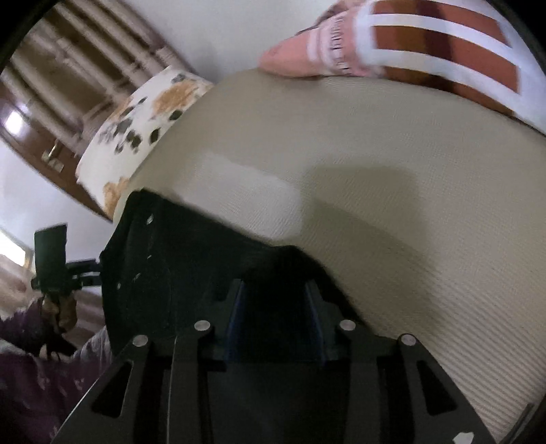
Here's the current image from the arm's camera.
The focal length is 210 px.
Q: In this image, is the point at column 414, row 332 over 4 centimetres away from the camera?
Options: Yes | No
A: Yes
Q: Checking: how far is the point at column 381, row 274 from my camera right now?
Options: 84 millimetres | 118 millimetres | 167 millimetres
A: 118 millimetres
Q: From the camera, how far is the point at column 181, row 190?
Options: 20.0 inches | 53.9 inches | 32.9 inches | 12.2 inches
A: 12.2 inches
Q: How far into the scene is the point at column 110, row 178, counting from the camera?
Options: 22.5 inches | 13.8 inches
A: 22.5 inches
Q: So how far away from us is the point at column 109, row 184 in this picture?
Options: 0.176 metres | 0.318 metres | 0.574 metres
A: 0.574 metres
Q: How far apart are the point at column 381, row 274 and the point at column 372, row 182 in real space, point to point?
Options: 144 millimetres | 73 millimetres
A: 73 millimetres
